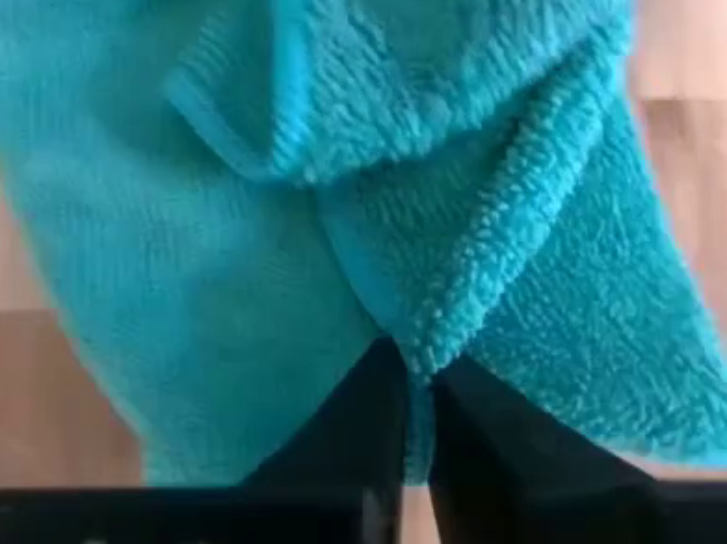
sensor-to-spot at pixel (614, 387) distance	12cm
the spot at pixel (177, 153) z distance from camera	11cm
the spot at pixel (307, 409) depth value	11cm
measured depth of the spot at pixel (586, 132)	11cm
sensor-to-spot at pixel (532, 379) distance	12cm
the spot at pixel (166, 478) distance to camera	11cm
